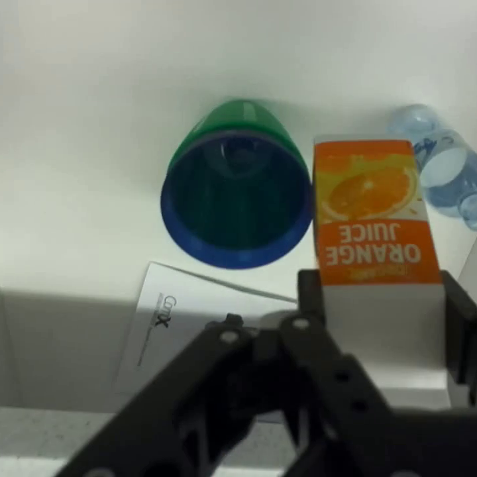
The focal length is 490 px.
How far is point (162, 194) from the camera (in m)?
0.237
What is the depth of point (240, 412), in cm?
11.9
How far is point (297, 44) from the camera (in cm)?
29.4
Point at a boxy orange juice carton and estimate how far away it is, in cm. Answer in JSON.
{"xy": [377, 260], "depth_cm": 16.1}
